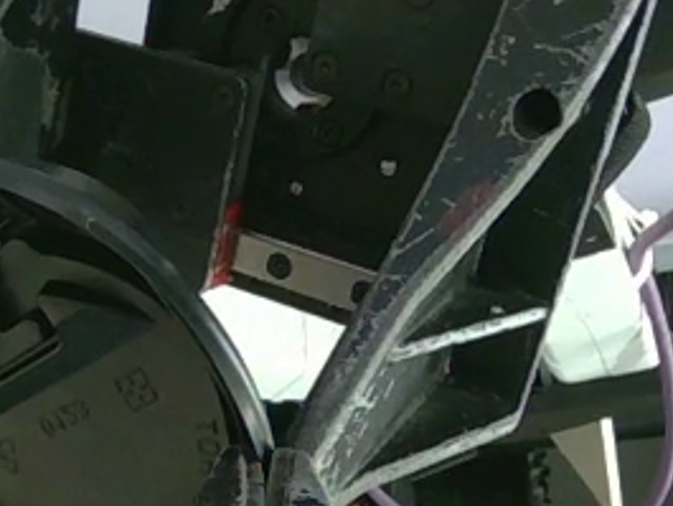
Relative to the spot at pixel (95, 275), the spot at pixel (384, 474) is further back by 2.7cm.
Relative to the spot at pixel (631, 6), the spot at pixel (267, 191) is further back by 6.0cm.
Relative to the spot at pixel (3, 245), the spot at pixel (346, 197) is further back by 7.5cm.
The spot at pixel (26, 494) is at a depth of 17.9cm.
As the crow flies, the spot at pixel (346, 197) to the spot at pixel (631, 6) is 7.6cm.
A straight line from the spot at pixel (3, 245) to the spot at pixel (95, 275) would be 1.6cm long.
